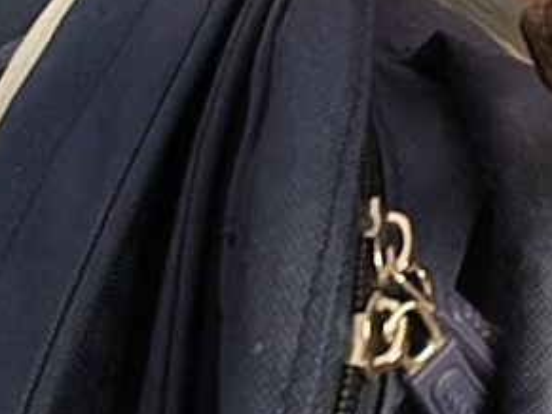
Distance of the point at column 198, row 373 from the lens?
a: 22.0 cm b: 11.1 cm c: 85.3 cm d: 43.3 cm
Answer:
b
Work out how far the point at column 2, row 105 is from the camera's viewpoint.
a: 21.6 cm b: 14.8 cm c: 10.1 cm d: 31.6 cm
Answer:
b
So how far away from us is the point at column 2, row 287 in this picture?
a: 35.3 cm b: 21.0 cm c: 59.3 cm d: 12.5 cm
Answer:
d
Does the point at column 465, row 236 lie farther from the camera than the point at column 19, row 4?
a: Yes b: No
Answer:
b
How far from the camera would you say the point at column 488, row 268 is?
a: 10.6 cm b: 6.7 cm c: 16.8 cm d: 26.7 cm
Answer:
a
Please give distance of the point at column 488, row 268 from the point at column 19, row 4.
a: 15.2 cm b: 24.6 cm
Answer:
a
